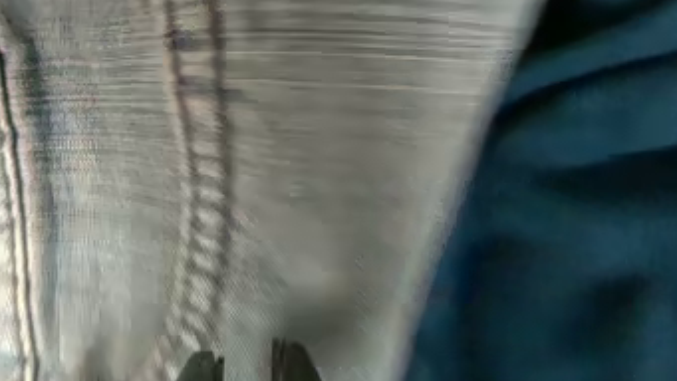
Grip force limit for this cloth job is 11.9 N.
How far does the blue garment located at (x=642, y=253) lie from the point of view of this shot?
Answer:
~20.4 centimeters.
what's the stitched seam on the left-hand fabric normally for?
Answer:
It holds pieces of fabric together.
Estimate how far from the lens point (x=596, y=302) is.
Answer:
~20.7 centimeters.
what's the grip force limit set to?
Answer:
The grip force limit is 11.9 N.
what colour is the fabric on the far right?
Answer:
Dark blue
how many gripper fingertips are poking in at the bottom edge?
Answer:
Two
